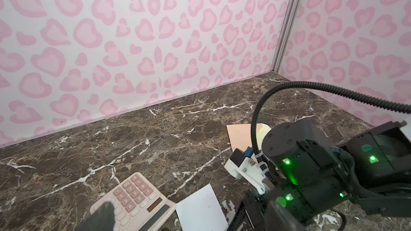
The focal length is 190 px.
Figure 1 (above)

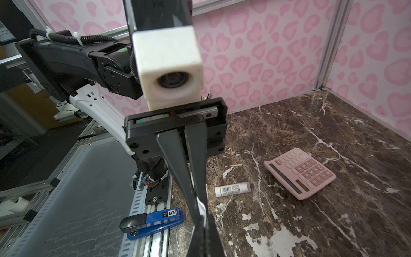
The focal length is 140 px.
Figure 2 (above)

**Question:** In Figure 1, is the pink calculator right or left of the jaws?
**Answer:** Left.

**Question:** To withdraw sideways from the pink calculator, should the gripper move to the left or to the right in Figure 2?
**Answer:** Left.

